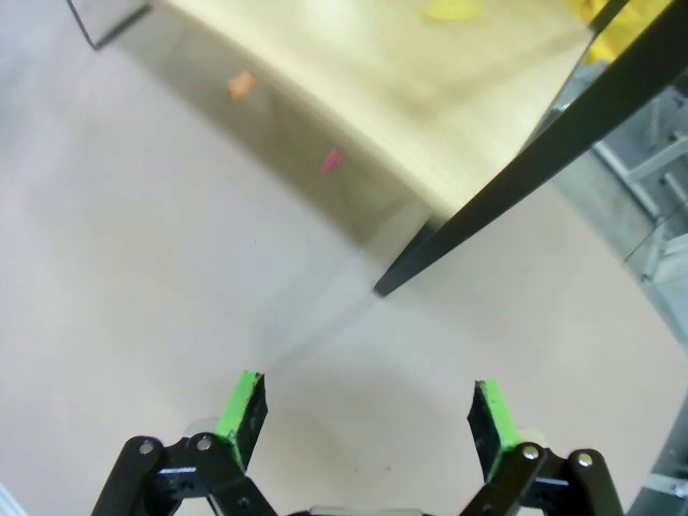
is the camera less than 20 centimetres away from the spot at pixel column 190, row 56
Write 1 for yes and 0 for no.

0

From the camera's point of view, which is nearer: the spot at pixel column 168, row 61 or the spot at pixel column 430, row 464?

the spot at pixel column 430, row 464

So how far away from us is the spot at pixel column 68, row 483 in this picture, in cm? A rough figure will do. Spell it out.

twenty-seven centimetres

How far off is the spot at pixel column 96, row 434 from whoever took this picture, in cm? A rough figure will do. Spell it out.

twenty-eight centimetres

How far is it from the spot at pixel column 430, row 464 over to the spot at pixel column 168, row 61, in cm? A rough figure will do. Spell it out.

forty-six centimetres

Tell me how far into the scene the spot at pixel column 342, row 406 sits, measured from the camera. Give it in cm. A rough figure will do. Spell it out.

twenty-eight centimetres

Judging from the image, how far is the spot at pixel column 96, row 434 from the spot at pixel column 342, row 406, in cm? A rough figure will do. Spell it out.

twenty-two centimetres

